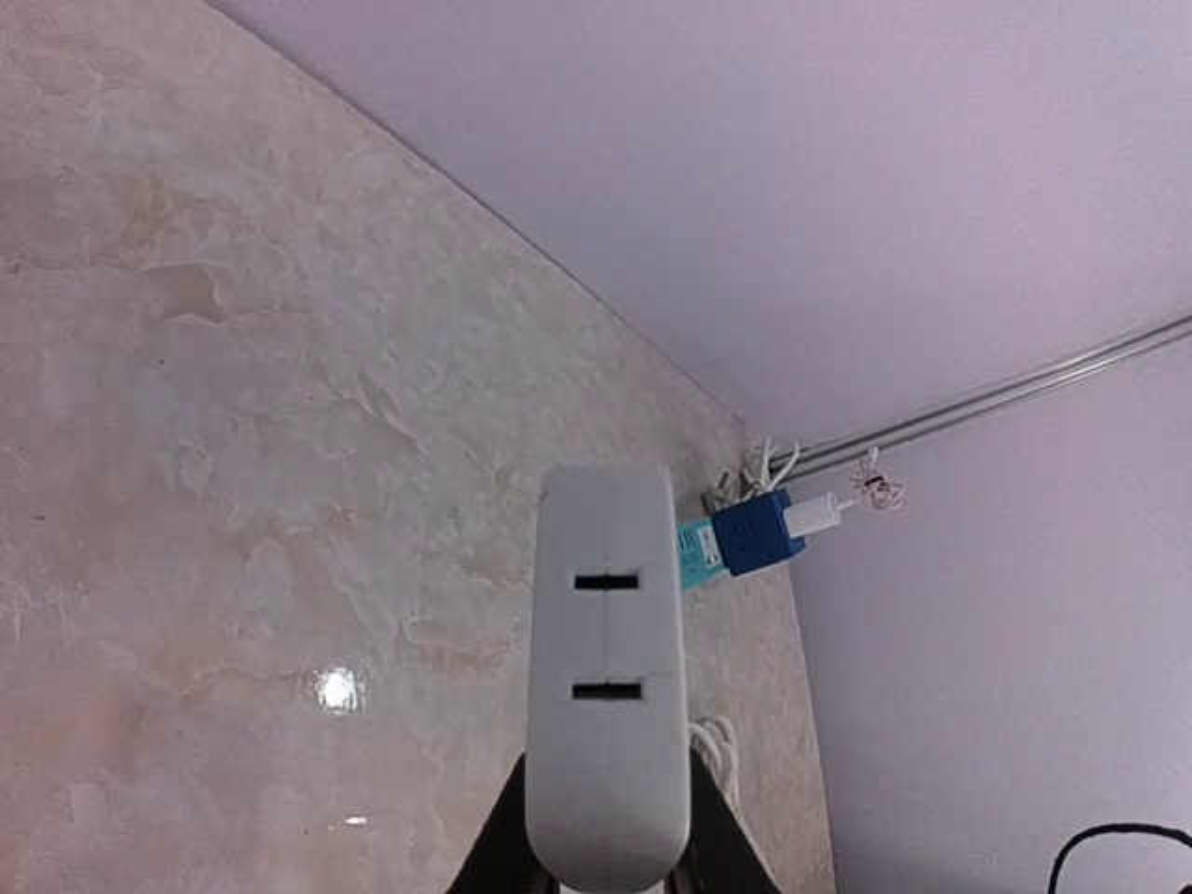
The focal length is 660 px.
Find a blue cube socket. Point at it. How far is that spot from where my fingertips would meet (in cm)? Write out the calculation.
Where the fingertips would meet: at (606, 773), depth ≈ 9.4 cm
Blue cube socket: at (755, 541), depth ≈ 54.7 cm
Forward = object depth - fingertip depth = 54.7 - 9.4 = 45.3 cm
Right of the fingertips ≈ 13.2 cm
Down from the fingertips ≈ 2.9 cm
Distance = sqrt(forward^2 + right^2 + down^2) = sqrt(45.3^2 + 13.2^2 + 2.9^2) = 47.3 cm
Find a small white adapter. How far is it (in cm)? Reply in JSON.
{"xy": [606, 749], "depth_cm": 5.9}
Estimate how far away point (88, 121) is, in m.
0.202
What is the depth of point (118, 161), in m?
0.214
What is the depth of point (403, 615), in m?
0.289
